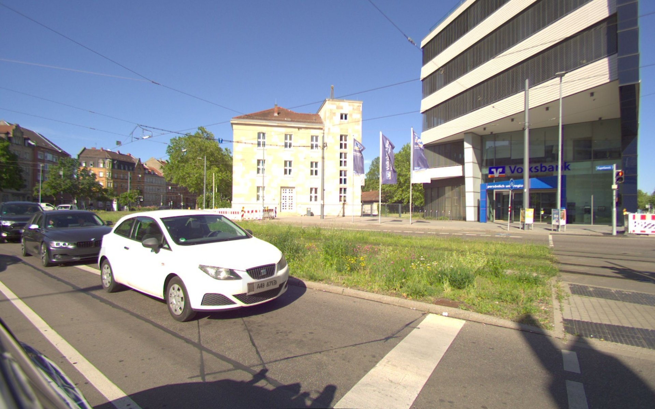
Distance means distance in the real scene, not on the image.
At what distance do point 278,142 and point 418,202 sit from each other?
34966 millimetres

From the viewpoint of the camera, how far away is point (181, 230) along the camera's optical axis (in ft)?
22.6

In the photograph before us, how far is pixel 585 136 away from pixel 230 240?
108 feet

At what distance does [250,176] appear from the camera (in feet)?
148

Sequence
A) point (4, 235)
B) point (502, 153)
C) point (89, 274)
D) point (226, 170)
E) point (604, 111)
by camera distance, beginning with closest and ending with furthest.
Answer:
point (89, 274)
point (4, 235)
point (604, 111)
point (502, 153)
point (226, 170)

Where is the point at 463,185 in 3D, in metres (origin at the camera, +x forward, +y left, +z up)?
(36.46, -15.06, 1.81)

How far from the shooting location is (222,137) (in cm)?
2270

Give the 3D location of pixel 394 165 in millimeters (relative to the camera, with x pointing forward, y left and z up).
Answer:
(26399, -5587, 2844)

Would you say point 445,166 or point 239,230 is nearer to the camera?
point 239,230

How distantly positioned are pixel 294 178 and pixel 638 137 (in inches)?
1346

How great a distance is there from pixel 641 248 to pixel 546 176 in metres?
16.9

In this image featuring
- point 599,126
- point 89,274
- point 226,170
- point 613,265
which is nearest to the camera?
point 89,274

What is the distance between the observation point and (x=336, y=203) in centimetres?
4564

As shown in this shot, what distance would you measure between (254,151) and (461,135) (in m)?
25.6

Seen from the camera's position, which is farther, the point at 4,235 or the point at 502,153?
the point at 502,153

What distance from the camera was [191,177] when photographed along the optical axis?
6394 cm

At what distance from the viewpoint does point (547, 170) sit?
29.5 m

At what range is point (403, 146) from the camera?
7335 centimetres

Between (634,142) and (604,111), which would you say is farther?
(604,111)

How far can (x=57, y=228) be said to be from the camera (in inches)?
360

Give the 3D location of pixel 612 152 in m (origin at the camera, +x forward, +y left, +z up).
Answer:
(30.13, -25.64, 4.41)

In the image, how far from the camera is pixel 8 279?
7.10 meters

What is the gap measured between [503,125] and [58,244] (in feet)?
102
